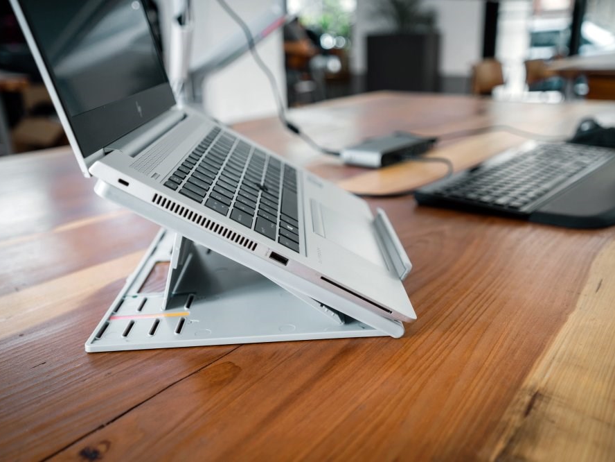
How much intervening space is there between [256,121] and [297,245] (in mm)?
1101

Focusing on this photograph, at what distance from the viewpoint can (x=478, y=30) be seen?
5.71 metres

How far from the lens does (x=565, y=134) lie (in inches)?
44.9

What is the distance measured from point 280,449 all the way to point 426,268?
276 mm

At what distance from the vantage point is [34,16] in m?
0.35

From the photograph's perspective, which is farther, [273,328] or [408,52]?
[408,52]

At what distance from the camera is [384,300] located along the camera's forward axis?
367 mm

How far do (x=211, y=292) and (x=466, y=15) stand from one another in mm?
6171

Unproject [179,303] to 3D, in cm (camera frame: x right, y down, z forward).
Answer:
(-11, 6, 41)

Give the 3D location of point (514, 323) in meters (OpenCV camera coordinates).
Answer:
(0.16, 0.07, 0.39)

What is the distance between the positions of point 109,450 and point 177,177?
187 millimetres

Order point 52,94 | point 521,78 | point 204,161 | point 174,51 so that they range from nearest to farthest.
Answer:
1. point 52,94
2. point 204,161
3. point 174,51
4. point 521,78

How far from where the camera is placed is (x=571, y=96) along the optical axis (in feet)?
11.6

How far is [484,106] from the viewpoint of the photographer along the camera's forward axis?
5.25 feet

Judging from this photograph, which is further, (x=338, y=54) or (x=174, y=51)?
(x=338, y=54)

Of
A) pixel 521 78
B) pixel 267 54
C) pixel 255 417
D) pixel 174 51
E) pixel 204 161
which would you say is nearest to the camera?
pixel 255 417

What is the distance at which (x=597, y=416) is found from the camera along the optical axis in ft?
0.92

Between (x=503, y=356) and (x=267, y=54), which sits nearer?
(x=503, y=356)

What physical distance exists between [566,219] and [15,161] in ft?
3.31

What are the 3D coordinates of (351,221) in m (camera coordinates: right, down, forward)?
(0.05, -0.01, 0.52)

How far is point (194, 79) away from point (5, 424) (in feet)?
3.50

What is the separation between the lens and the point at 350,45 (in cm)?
683

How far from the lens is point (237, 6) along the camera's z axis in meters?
3.46
